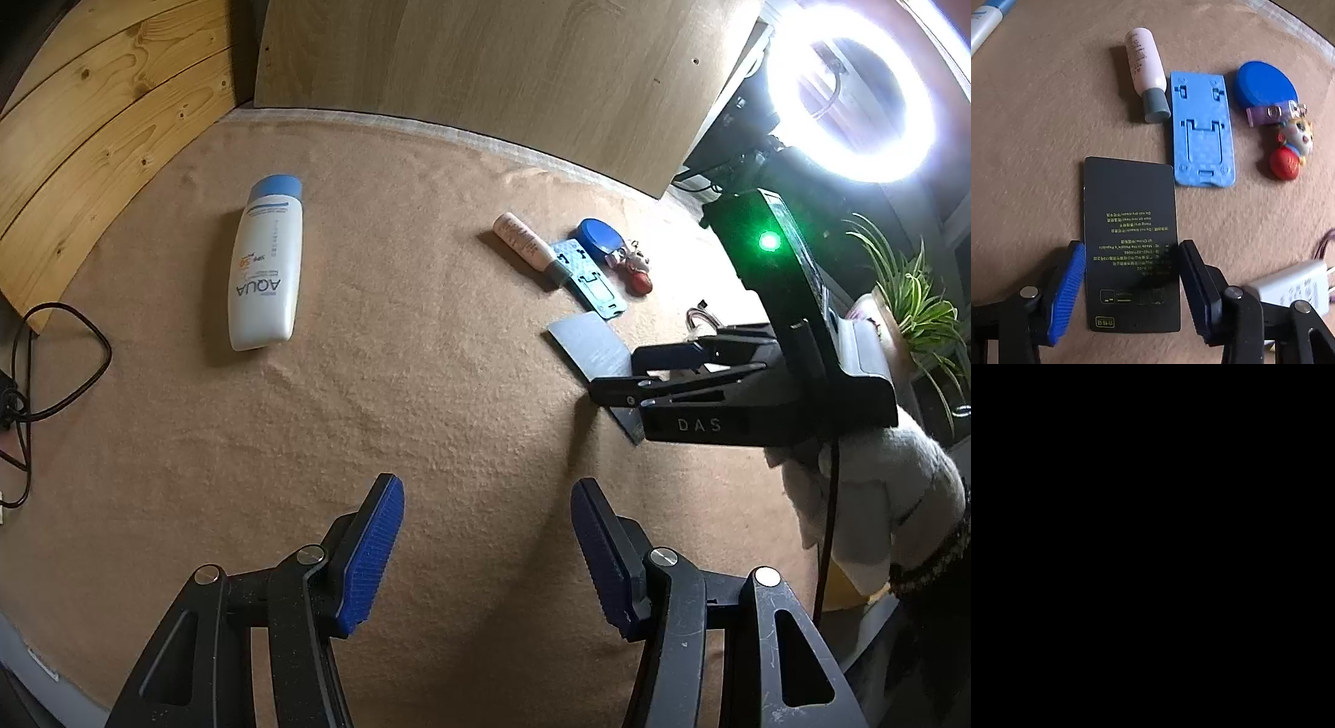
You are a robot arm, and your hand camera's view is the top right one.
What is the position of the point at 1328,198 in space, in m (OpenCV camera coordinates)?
(0.125, 0.011, 0.137)

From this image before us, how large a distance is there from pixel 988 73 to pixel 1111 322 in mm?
212

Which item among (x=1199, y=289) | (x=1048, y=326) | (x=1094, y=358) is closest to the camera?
(x=1048, y=326)

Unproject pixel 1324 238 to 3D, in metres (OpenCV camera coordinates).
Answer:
(0.118, 0.038, 0.129)

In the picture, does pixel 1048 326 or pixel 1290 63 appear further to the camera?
pixel 1290 63

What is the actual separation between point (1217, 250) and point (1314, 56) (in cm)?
21.2

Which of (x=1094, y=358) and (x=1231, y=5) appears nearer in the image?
(x=1094, y=358)

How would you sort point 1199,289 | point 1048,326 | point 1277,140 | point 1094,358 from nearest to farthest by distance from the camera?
point 1048,326 → point 1199,289 → point 1094,358 → point 1277,140

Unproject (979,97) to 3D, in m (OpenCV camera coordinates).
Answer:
(-0.139, -0.070, 0.148)

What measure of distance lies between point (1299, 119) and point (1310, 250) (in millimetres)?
84

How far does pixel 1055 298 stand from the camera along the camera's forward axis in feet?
0.233

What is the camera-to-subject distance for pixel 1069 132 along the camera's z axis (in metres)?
0.141

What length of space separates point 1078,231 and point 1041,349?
0.260ft

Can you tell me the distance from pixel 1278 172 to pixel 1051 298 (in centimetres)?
13.5

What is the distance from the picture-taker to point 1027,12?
0.178 m

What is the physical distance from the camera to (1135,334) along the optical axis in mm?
112

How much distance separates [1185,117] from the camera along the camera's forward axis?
139 mm

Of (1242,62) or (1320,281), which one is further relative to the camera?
(1242,62)

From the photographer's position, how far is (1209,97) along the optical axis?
0.143 metres

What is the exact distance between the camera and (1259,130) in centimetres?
14.7

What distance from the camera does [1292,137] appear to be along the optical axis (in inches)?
5.02

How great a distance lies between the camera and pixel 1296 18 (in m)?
0.197

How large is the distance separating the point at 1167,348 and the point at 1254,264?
0.069 meters
